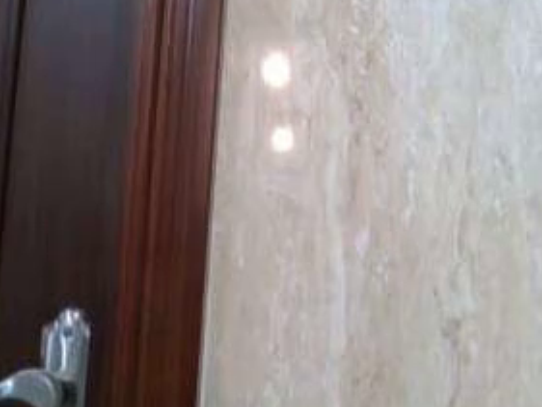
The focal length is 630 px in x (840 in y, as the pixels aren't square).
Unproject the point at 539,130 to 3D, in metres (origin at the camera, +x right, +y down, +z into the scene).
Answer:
(0.149, -0.030, 0.373)

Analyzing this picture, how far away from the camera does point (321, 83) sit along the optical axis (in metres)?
0.383

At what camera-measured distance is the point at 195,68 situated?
0.372m

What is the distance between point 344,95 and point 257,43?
0.058 m

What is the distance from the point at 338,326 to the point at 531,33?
167 millimetres

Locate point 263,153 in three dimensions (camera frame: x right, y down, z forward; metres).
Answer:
(-0.006, -0.022, 0.381)

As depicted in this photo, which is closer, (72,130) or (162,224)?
(162,224)

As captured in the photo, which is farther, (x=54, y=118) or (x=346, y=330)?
(x=54, y=118)

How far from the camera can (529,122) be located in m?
0.374

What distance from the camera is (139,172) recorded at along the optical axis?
1.215 ft

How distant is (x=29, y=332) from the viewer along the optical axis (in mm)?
462

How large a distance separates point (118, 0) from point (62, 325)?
193 mm

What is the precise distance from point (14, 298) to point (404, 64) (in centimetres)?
30.9

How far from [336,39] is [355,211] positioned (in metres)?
0.078

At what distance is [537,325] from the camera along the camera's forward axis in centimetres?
35.8

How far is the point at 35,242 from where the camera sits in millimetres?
471

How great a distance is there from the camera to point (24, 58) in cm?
49.0

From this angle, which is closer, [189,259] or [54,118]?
[189,259]

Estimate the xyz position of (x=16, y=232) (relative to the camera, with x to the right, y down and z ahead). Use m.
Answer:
(-0.199, 0.016, 0.472)

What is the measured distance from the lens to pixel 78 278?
1.529ft

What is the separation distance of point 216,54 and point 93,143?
152 mm
